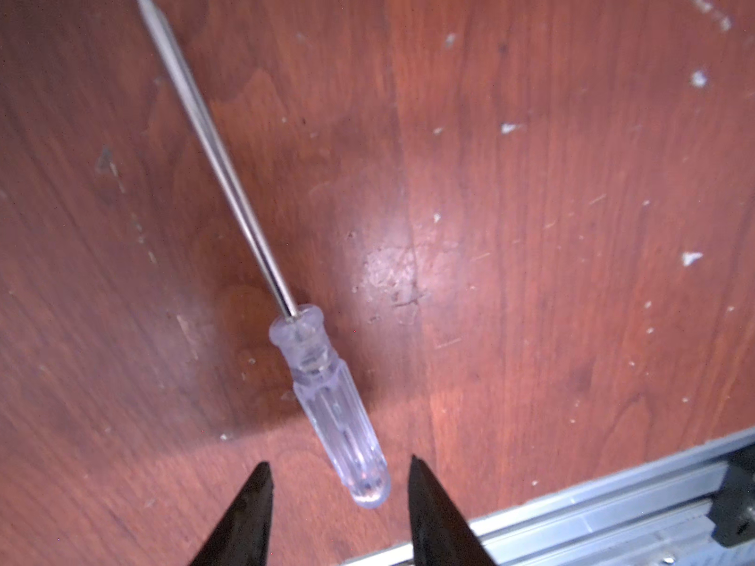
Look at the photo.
1. Determine how far the end effector tips are from the screwdriver. Report lengths in cm.
2.2
2. In gripper-forward terms, how far away is the bright steel shaft from the tips, in cm?
2.0
3. Could you work out how far sideways the hand needs to shift to line up with the bright steel shaft, in cm? Use signs: + is right.
-3.9
4. Which vertical way does the arm shift, in its camera's picture, to aim straight at the bright steel shaft?
up
